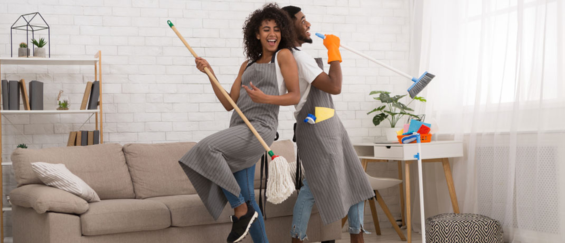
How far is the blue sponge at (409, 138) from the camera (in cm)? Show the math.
Opposite edges: (400, 140), (417, 138)
Real size: about 12.3 cm
Apparent size = sqrt((417 - 400)^2 + (140 - 138)^2) = 17 px
Focal length: about 530 px
Depth = focal length * real size / apparent size = 530 * 12.3 / 17 = 383.5 cm
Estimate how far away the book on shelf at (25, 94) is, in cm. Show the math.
Opposite edges: (21, 79), (27, 110)
Real size: about 21.9 cm
Apparent size = sqrt((27 - 21)^2 + (110 - 79)^2) = 32 px
Depth = focal length * real size / apparent size = 530 * 21.9 / 32 = 362.7 cm
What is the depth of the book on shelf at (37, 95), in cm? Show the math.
Opposite edges: (36, 80), (36, 110)
Real size: about 20.5 cm
Apparent size = 110 - 80 = 30 px
Depth = focal length * real size / apparent size = 530 * 20.5 / 30 = 362.2 cm
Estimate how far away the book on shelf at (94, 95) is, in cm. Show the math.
Opposite edges: (97, 80), (92, 109)
Real size: about 20.7 cm
Apparent size = sqrt((97 - 92)^2 + (109 - 80)^2) = 29 px
Depth = focal length * real size / apparent size = 530 * 20.7 / 29 = 378.3 cm
